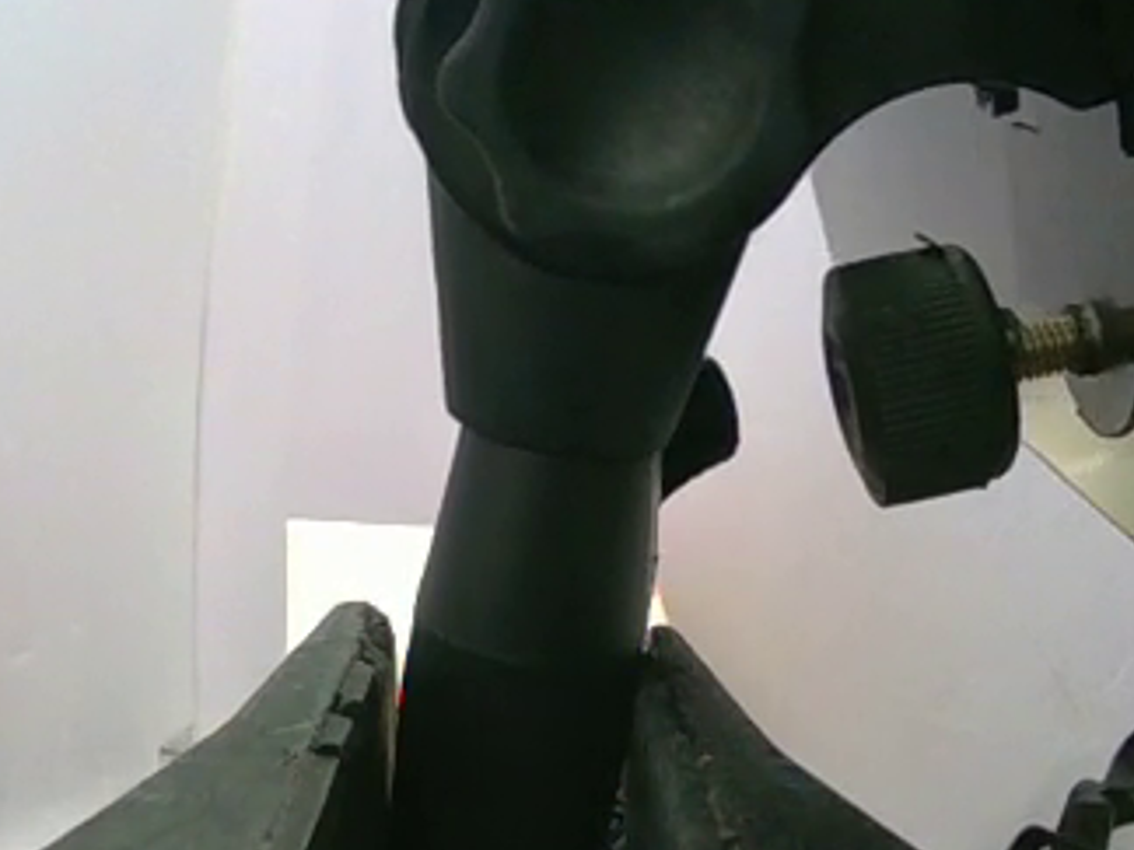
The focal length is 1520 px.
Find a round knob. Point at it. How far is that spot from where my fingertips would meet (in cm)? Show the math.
Where the fingertips would meet: at (508, 646), depth ≈ 14.9 cm
Round knob: at (925, 390), depth ≈ 14.5 cm
Forward = object depth - fingertip depth = 14.5 - 14.9 = -0.4 cm
Right of the fingertips ≈ 4.0 cm
Down from the fingertips ≈ -2.5 cm
Straight-line distance = sqrt(forward^2 + right^2 + down^2) = sqrt((-0.4)^2 + 4.0^2 + (-2.5)^2) = 4.7 cm
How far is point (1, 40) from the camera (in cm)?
73.8
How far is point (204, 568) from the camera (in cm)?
99.6
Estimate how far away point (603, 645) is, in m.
0.126
